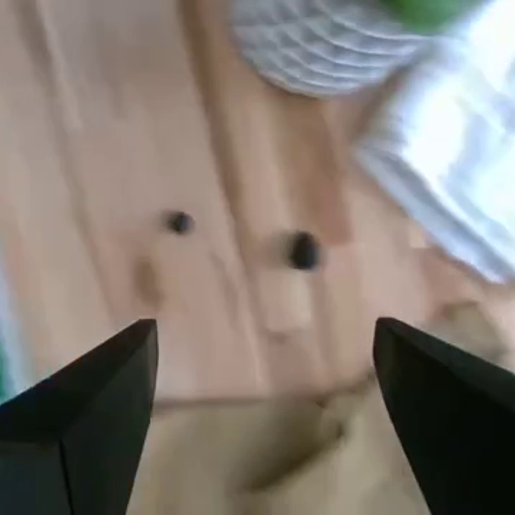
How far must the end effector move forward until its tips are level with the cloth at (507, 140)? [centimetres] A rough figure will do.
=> In the pointing direction, the distance still to close between the jaws and the cloth at (507, 140) is 25 cm.
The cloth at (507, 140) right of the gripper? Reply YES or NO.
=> YES
